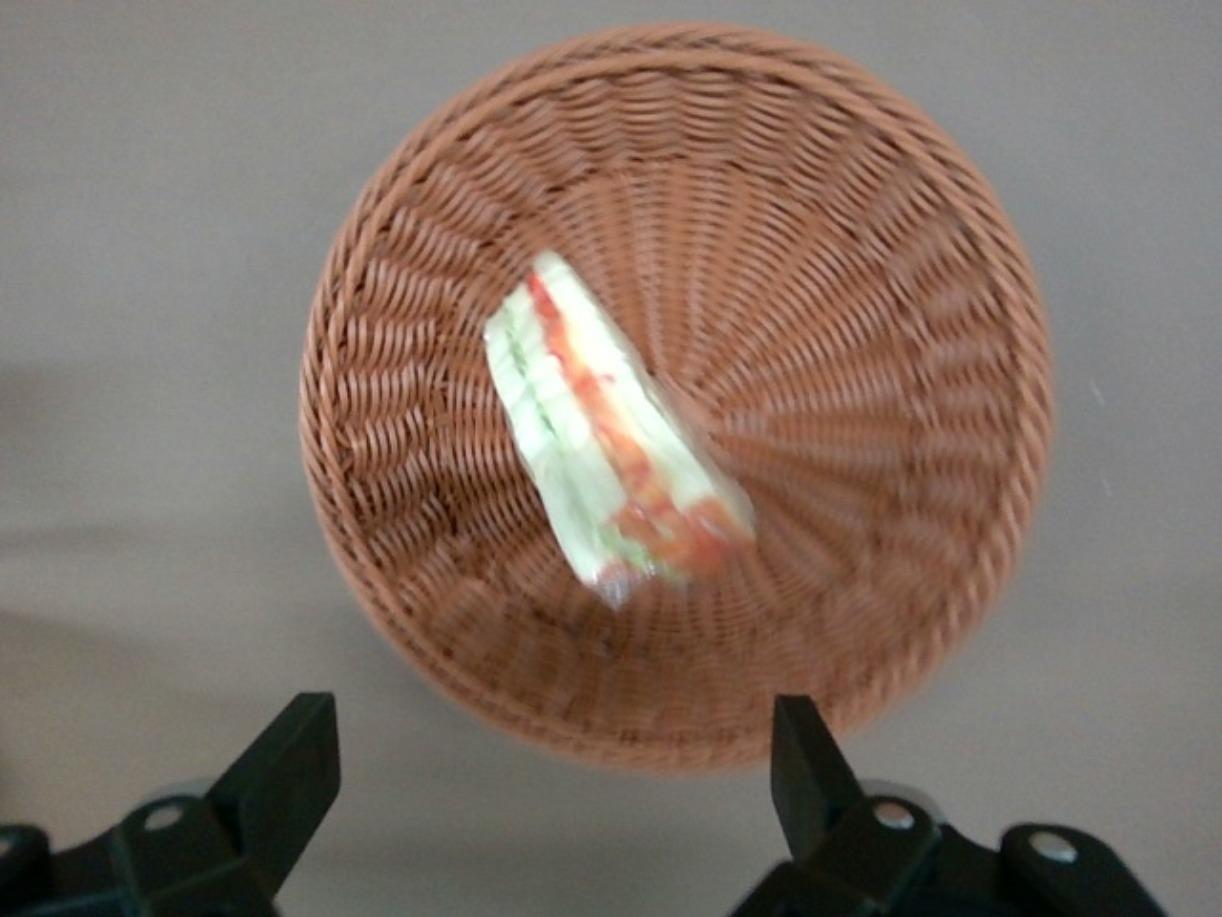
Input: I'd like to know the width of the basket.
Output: 289 millimetres
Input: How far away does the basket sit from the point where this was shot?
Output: 304 millimetres
